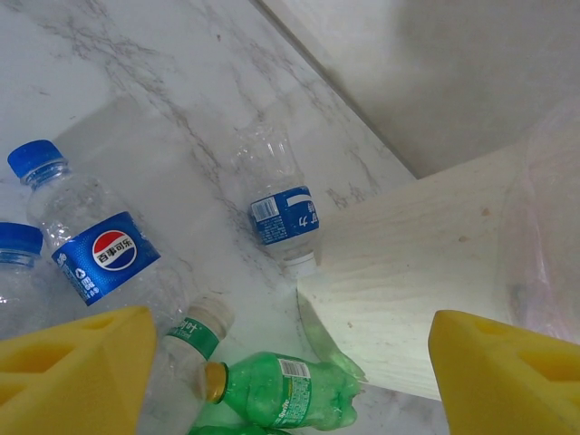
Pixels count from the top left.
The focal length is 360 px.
| tool tip to the green Sprite bottle near x=282, y=392 | 0.234 m |
| forward distance from fingertips along the tool axis to the Pepsi bottle near x=95, y=246 | 0.115 m |
| the Pepsi bottle near x=95, y=246 sideways distance from gripper | Left: 0.126 m |
